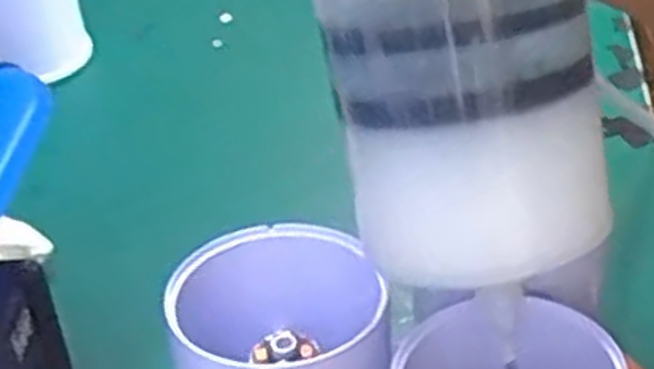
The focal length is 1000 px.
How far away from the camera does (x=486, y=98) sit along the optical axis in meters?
0.18

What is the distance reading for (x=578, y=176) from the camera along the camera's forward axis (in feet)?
0.63

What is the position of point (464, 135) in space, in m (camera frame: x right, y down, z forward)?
(0.025, -0.009, 0.183)

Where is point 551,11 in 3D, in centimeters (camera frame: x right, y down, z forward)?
(4.1, -3.2, 18.1)

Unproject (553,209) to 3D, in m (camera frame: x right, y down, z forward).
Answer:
(0.044, 0.005, 0.191)

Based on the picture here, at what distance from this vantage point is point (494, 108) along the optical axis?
0.18 meters

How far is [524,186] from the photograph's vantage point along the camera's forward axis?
187 mm

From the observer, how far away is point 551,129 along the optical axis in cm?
18.6

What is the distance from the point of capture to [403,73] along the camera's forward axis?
18.2 centimetres

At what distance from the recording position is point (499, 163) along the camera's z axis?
0.607 ft

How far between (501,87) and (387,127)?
0.076ft

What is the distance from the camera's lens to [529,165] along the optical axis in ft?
0.61

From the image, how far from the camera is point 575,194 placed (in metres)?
0.19
